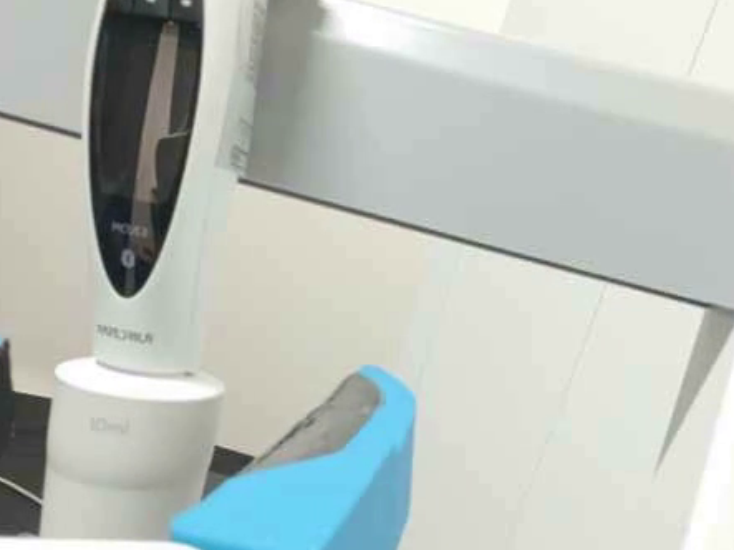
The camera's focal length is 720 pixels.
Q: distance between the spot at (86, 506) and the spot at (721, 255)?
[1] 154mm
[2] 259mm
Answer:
1
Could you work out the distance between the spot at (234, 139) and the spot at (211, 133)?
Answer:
9mm.
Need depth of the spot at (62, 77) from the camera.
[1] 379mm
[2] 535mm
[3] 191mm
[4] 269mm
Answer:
3
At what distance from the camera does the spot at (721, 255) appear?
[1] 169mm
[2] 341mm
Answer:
1
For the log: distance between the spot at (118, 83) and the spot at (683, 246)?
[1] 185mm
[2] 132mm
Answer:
2
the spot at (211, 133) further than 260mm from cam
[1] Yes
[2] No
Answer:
2
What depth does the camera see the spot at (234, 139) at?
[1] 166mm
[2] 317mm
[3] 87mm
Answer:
1
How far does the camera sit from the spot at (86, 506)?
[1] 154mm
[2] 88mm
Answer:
1
